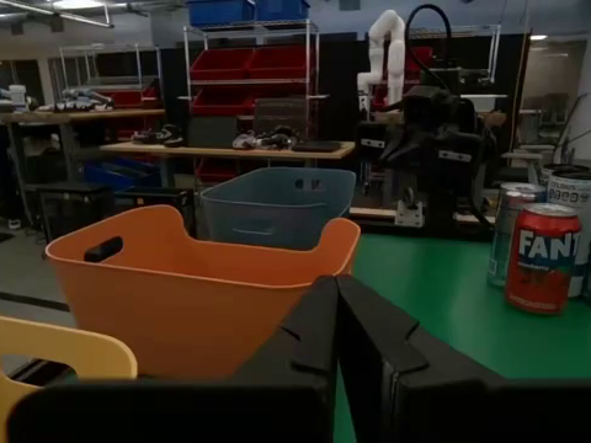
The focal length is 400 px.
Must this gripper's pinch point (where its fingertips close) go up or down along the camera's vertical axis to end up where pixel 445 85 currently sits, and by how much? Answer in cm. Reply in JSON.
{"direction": "up", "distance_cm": 22.5}

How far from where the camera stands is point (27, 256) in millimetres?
2854

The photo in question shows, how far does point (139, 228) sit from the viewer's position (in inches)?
17.77

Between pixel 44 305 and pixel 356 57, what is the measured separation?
2945mm

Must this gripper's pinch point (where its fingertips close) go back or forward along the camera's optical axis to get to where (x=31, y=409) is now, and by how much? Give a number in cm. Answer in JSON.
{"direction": "back", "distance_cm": 7.4}

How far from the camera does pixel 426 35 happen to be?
3.495 m

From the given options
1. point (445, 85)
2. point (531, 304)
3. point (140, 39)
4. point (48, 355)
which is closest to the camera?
point (48, 355)

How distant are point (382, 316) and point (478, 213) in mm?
717

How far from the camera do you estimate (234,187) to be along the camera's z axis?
0.632 meters

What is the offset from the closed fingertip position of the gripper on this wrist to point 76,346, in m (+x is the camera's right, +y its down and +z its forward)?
(-0.130, 0.048, 0.107)

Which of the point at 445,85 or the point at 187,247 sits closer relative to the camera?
the point at 187,247

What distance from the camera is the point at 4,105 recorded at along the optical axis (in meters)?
3.171

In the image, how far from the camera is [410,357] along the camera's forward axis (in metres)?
0.062

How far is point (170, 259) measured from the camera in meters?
0.486

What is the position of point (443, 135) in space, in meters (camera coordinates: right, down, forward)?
(0.206, -0.118, 0.553)

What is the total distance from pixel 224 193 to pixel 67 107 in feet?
11.090

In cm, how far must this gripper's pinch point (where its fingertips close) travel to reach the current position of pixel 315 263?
34.4

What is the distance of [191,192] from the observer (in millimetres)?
2621

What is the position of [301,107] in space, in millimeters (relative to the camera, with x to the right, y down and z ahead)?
(46, -921, 3239)

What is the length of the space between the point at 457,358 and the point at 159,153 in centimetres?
282.1

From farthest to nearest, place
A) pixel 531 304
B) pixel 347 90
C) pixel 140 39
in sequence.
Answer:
1. pixel 140 39
2. pixel 347 90
3. pixel 531 304

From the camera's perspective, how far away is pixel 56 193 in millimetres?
2689

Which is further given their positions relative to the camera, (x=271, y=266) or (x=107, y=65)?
(x=107, y=65)

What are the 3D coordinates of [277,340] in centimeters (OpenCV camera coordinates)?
(-0.3, 2.1, 6.9)

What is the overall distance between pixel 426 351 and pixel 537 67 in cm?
456.0

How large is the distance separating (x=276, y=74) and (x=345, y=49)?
0.630 meters

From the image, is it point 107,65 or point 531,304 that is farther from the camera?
point 107,65
